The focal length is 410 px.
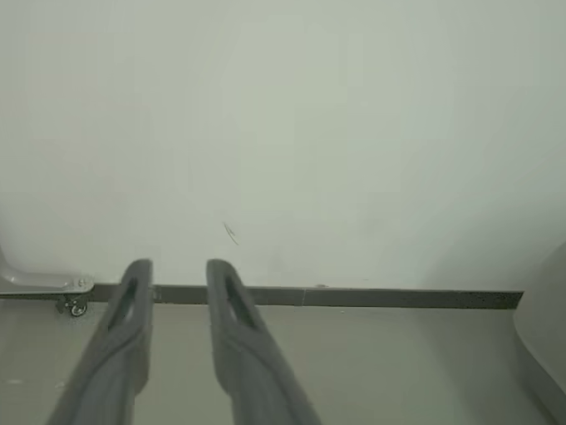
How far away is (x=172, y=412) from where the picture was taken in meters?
0.638

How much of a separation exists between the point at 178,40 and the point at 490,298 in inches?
33.65

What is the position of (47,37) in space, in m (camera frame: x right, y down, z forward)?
(-0.391, -0.300, 0.630)

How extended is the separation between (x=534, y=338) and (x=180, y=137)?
67.7cm

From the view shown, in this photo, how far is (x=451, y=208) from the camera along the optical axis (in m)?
0.870

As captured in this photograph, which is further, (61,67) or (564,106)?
(564,106)

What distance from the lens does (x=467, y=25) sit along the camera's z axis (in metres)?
0.717

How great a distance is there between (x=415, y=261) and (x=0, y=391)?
0.860 m

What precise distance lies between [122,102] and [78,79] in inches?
3.37

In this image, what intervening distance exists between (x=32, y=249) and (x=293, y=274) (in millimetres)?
575

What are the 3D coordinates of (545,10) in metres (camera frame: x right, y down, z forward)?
(0.395, -0.308, 0.720)

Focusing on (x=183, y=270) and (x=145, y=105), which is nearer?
(x=145, y=105)

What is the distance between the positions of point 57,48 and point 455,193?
2.534 ft

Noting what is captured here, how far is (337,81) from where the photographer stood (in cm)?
73.1

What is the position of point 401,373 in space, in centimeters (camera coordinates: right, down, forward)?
(22.1, 30.5, 79.8)

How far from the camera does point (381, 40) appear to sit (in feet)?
2.331

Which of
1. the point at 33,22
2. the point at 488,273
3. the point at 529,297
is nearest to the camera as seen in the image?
the point at 33,22

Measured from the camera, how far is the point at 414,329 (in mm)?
911

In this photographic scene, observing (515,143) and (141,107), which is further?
(515,143)

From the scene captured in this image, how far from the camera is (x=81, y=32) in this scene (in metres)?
0.637

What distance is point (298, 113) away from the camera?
74.5 centimetres

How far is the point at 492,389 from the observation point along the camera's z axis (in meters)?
0.798

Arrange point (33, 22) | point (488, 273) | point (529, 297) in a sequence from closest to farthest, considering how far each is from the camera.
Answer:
point (33, 22) < point (529, 297) < point (488, 273)
